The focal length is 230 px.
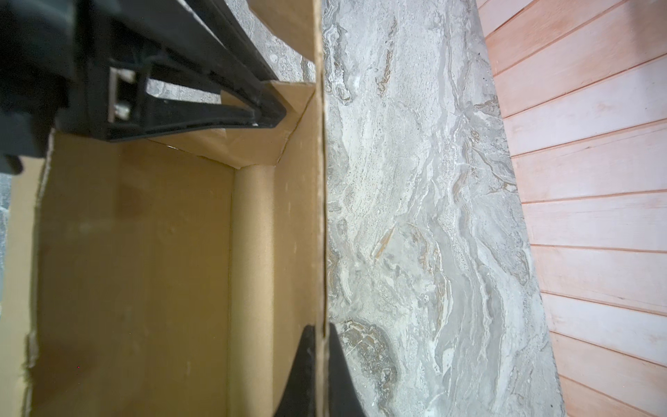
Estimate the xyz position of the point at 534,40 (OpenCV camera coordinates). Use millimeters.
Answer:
(331, -231, 354)

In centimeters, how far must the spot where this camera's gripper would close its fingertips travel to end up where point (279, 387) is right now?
15.4

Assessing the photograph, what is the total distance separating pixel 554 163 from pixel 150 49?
19.95 inches

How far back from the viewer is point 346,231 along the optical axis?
0.300 m

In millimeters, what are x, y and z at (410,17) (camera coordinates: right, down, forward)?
(144, -269, 360)

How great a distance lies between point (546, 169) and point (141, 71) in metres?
0.512

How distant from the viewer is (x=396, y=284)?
12.47 inches

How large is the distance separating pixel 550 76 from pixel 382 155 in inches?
10.99

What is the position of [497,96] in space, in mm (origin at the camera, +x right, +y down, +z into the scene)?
(318, -177, 410)

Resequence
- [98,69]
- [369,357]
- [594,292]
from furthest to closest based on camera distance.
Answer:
[594,292]
[369,357]
[98,69]

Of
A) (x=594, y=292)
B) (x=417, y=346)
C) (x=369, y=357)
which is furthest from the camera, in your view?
(x=594, y=292)

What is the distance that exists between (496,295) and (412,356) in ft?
0.569

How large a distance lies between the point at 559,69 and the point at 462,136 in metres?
0.144

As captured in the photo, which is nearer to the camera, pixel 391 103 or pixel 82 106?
pixel 82 106

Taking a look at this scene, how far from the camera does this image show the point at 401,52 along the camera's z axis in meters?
0.349

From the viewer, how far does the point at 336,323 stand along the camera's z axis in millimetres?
287

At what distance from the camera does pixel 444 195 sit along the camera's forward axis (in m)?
0.353

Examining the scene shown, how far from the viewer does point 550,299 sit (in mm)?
394

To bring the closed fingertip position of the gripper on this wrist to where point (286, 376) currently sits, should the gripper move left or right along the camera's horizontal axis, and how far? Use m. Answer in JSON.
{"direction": "left", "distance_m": 0.022}

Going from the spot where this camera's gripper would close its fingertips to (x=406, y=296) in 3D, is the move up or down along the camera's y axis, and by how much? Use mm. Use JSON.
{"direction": "down", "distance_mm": 69}

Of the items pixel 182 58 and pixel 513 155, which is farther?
pixel 513 155

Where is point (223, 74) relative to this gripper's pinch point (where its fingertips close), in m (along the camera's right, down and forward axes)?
(-0.035, -0.098, -0.004)

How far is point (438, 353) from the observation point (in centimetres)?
32.8

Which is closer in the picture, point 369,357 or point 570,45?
point 369,357

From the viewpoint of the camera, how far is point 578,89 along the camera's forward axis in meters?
0.322

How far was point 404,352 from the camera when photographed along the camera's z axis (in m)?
0.313

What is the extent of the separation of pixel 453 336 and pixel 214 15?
424mm
